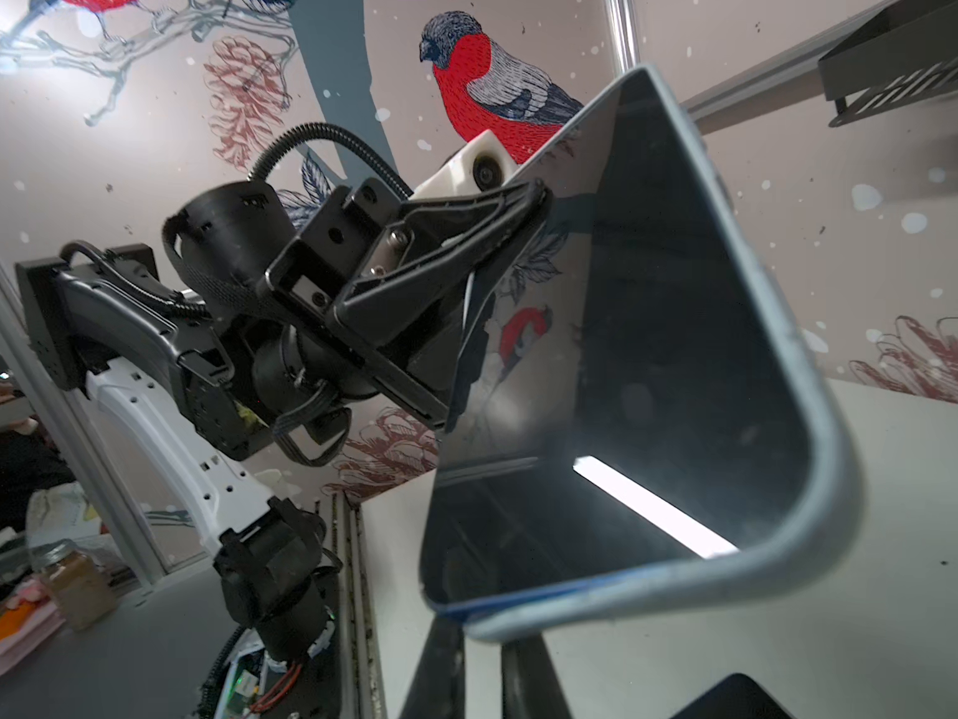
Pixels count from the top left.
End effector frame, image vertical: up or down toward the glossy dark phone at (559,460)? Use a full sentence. In the wrist camera image, pointing straight at the glossy dark phone at (559,460) requires the gripper to move up.
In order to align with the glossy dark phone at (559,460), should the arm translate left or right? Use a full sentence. To bring the tool in line with the glossy dark phone at (559,460), nudge it right.
